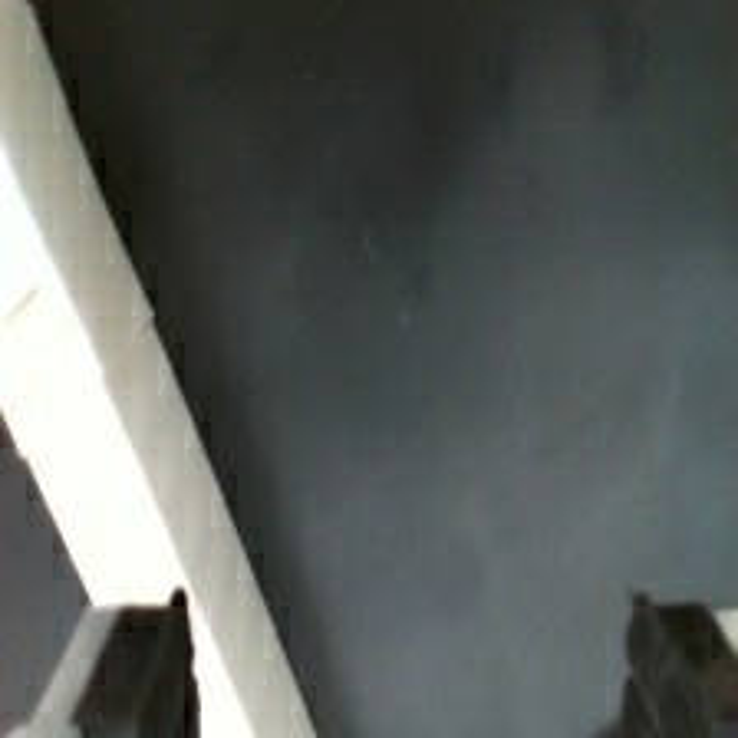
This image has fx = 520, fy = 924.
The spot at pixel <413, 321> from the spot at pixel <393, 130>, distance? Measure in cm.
3.0
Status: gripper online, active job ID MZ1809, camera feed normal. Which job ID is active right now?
MZ1809
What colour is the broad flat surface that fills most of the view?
It is dark grey with a slightly bluish tint.
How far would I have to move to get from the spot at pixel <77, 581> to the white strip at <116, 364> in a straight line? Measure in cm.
5.5
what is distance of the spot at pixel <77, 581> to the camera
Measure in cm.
15.2
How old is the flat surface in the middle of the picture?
I can't tell its age from a photo.
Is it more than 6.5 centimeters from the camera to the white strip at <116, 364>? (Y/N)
Y
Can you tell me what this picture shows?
A blurry close-up of a dark grey surface with a bright white edge or strip running diagonally down the left side, and dark gripper fingers at the two bottom corners.
